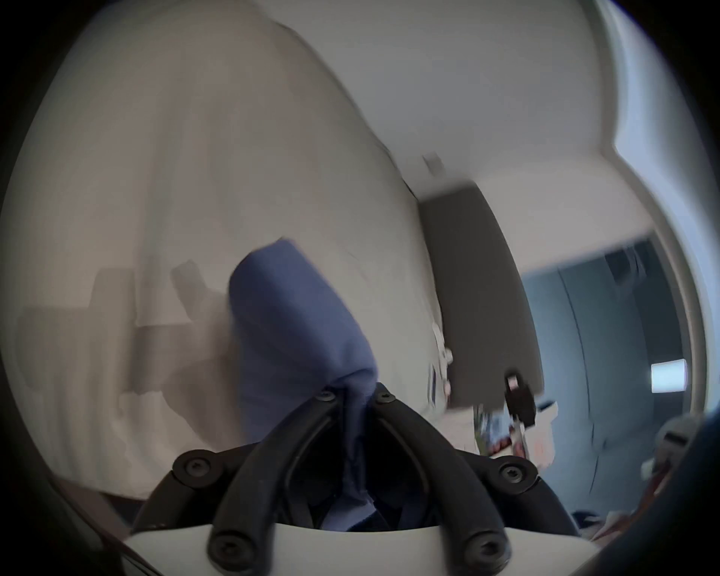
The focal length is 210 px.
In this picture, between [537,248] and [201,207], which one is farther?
[537,248]

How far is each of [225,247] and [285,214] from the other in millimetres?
142

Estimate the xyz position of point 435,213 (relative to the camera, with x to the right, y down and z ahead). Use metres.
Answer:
(0.535, -0.538, 1.406)

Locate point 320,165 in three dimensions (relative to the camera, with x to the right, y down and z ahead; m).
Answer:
(-0.105, -0.329, 0.499)

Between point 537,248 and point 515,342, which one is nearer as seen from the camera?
point 515,342

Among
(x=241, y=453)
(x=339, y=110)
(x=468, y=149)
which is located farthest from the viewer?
(x=468, y=149)

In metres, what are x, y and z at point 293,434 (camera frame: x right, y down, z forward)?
(-0.023, 0.050, 0.060)

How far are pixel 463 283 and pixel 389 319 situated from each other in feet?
2.33

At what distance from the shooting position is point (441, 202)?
55.87 inches

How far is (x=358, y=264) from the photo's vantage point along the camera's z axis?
0.53 meters

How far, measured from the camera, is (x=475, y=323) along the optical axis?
0.99 m

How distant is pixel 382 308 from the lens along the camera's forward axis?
0.59m

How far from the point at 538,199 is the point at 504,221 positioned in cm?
33.9

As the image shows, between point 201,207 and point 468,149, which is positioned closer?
point 201,207

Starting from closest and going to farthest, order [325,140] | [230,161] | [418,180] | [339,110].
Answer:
[230,161]
[325,140]
[339,110]
[418,180]

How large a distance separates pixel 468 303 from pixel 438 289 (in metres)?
0.20

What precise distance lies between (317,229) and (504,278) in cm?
103.2

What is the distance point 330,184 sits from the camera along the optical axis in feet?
1.69

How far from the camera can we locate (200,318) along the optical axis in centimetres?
19.1

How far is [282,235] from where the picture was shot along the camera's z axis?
0.33 m

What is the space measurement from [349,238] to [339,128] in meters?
0.55

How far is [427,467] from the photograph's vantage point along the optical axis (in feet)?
0.15

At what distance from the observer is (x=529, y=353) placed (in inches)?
30.72
